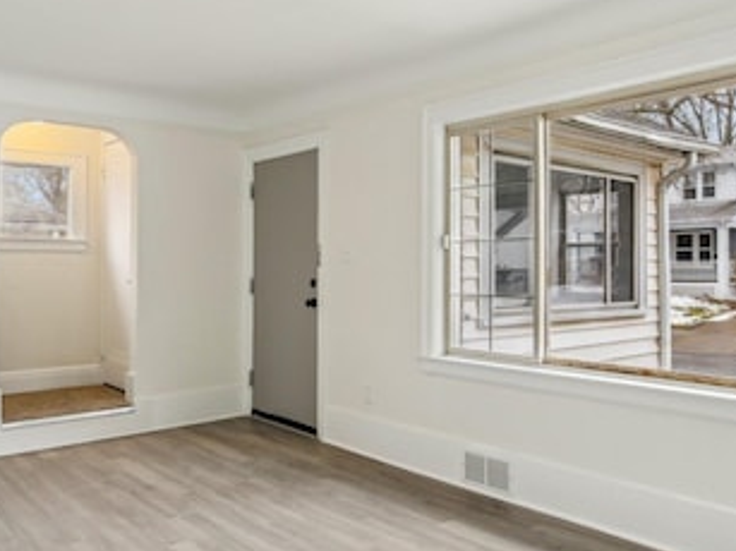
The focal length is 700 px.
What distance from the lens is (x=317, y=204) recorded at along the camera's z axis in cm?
497

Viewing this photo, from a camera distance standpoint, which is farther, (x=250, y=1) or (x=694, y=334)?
(x=694, y=334)

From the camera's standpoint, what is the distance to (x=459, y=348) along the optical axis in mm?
4072

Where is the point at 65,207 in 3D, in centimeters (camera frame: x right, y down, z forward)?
(-280, -64, 646)

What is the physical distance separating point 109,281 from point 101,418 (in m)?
1.94

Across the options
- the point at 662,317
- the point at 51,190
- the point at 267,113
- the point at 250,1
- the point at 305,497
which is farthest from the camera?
the point at 51,190

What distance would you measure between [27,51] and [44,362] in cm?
336

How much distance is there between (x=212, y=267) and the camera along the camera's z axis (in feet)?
18.0

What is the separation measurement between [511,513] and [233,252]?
3103 mm

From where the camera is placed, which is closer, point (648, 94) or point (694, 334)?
point (648, 94)

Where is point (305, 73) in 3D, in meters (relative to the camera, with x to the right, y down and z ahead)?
(-0.39, -1.28, 4.33)

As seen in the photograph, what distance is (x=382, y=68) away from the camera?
4209 mm

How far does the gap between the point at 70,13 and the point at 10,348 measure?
3.85m

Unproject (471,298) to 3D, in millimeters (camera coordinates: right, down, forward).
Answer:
(606, 128, 4110)

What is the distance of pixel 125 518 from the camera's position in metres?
3.44

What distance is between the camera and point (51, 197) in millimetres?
6382

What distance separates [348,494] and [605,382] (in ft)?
4.80

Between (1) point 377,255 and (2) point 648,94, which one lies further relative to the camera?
(1) point 377,255

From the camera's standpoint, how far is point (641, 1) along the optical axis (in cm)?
299

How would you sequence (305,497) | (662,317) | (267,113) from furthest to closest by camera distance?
(267,113), (662,317), (305,497)

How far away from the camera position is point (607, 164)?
4617 mm

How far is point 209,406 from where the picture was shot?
5458mm

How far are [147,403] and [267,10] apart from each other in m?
3.10
